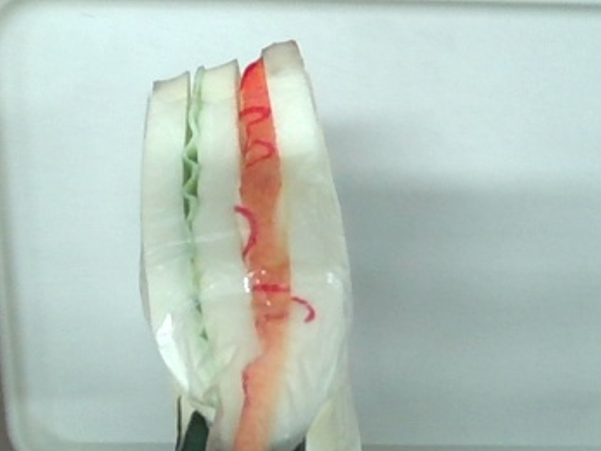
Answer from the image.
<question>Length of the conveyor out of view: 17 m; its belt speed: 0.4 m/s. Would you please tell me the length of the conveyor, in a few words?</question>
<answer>17 m</answer>
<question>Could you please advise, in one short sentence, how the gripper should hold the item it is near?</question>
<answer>Grip it gently so the soft bread isn't squashed.</answer>
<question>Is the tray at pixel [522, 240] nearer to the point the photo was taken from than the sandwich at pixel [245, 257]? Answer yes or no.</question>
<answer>No</answer>
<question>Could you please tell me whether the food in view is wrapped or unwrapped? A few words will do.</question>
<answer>Wrapped in clear plastic</answer>
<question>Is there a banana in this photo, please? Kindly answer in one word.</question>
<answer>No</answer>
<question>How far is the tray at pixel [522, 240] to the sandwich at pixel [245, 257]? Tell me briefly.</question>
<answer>It comes to 0.246 m.</answer>
